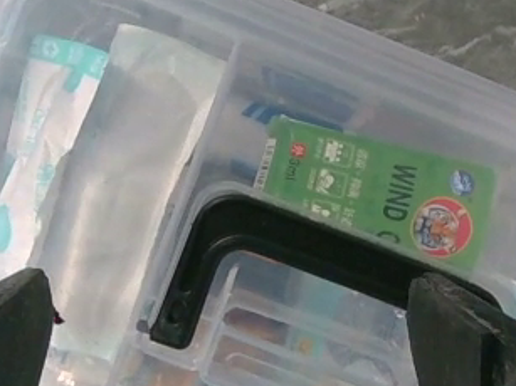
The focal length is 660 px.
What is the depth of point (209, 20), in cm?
15.3
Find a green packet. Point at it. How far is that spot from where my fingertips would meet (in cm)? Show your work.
Where the fingertips would meet: pixel (240, 279), depth ~ 14.9 cm
Green packet: pixel (427, 202), depth ~ 16.1 cm
Forward = object depth - fingertip depth = 16.1 - 14.9 = 1.2 cm
Right of the fingertips ~ 4.5 cm
Down from the fingertips ~ -1.8 cm
Straight-line distance = sqrt(forward**2 + right**2 + down**2) = sqrt(1.2**2 + 4.5**2 + (-1.8)**2) = 5.0 cm
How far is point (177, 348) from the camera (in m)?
0.157
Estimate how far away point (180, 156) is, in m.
0.155
